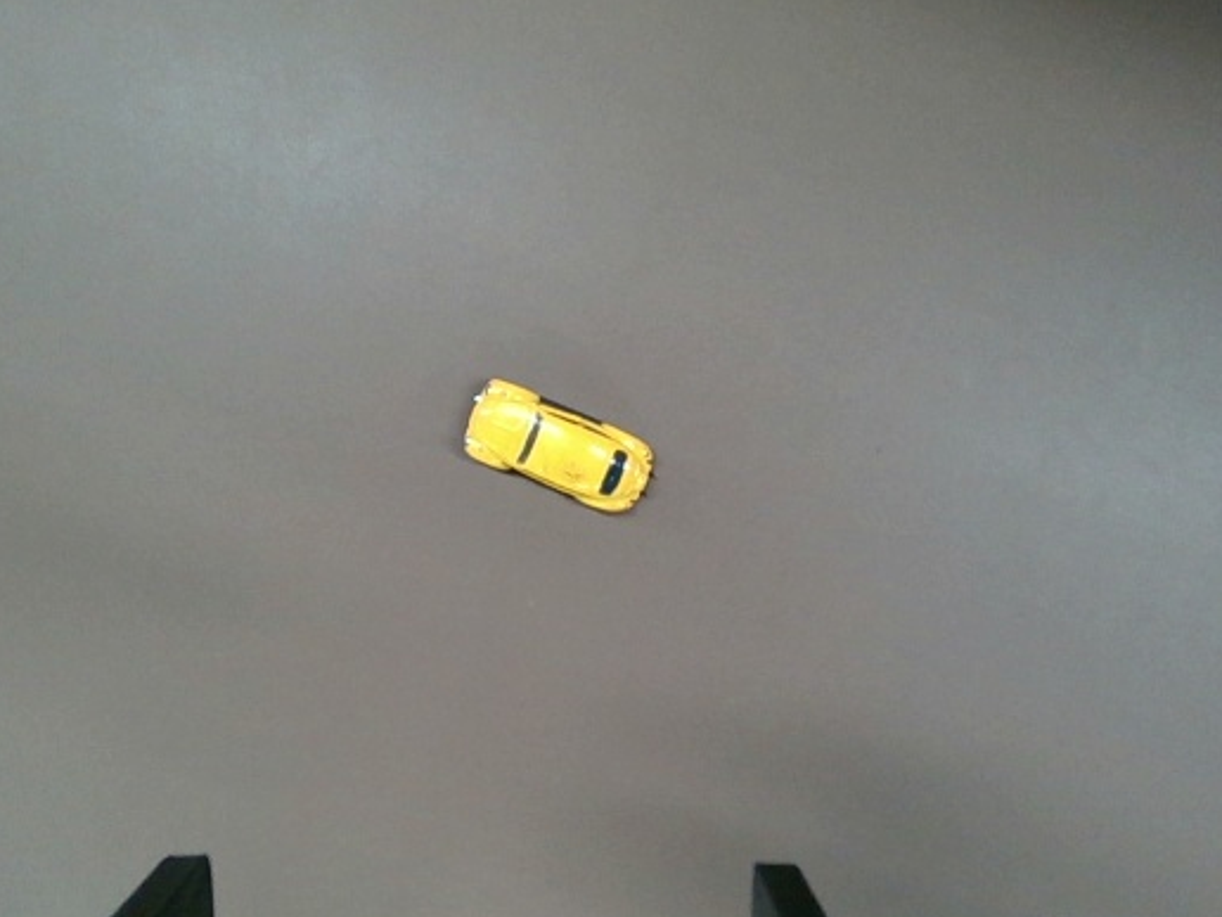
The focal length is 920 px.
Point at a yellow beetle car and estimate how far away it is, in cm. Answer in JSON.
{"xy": [562, 449], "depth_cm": 50.1}
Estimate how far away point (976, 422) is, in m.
0.515
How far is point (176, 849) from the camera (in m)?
0.581
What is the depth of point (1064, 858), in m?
0.547
